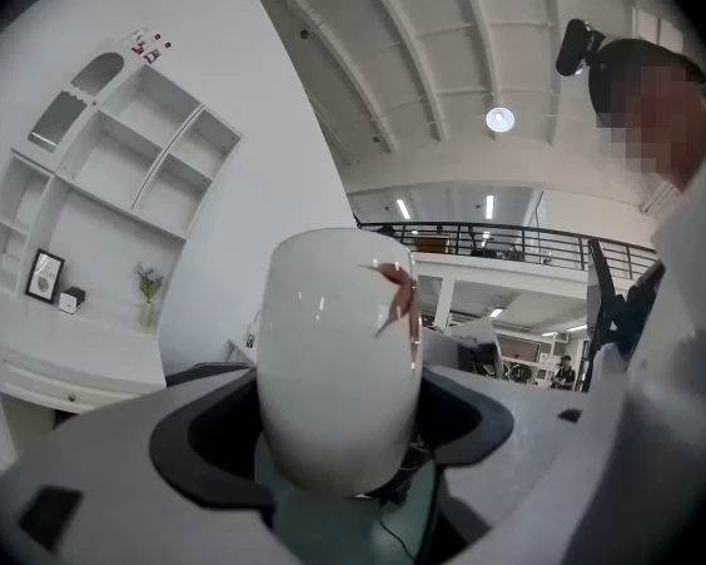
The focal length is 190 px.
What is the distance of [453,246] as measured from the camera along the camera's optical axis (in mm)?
3795

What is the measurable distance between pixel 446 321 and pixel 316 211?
3.035 meters

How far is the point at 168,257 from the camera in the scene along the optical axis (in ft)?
2.529

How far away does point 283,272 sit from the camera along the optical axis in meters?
0.065

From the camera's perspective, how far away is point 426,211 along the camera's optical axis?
567.4 centimetres

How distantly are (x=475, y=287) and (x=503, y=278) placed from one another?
622 millimetres

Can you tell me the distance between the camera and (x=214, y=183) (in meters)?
0.731

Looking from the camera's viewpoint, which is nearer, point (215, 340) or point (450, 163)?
point (215, 340)

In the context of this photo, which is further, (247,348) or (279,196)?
(279,196)

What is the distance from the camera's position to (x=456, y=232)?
392.7 cm

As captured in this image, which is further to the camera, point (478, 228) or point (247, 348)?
point (478, 228)

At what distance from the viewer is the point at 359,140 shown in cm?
473.8

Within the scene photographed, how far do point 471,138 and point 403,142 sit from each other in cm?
194.7

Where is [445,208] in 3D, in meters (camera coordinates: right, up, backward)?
(2.871, 2.270, -5.341)

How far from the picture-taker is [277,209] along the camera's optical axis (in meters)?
1.326

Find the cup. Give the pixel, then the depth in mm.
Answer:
(339, 363), 55 mm

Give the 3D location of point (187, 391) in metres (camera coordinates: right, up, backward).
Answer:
(-0.052, -0.035, -0.042)

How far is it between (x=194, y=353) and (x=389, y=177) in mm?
5637
